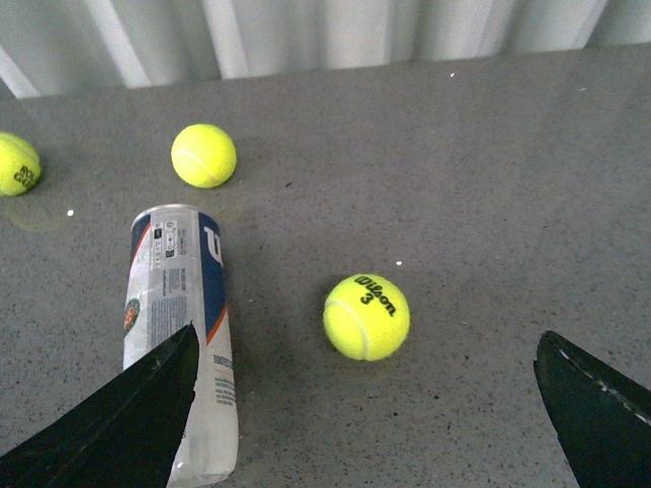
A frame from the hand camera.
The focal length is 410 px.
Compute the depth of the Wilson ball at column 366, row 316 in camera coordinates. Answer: The camera is 11.6in from the Wilson ball at column 366, row 316.
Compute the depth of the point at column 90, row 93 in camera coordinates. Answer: The camera is 23.2in from the point at column 90, row 93.
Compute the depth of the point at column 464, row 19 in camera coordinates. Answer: The camera is 22.2in from the point at column 464, row 19.
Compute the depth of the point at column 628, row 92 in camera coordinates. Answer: The camera is 21.3in from the point at column 628, row 92.
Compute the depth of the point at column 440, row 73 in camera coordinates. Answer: The camera is 23.0in from the point at column 440, row 73.
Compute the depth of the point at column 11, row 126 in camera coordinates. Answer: The camera is 21.5in from the point at column 11, row 126.
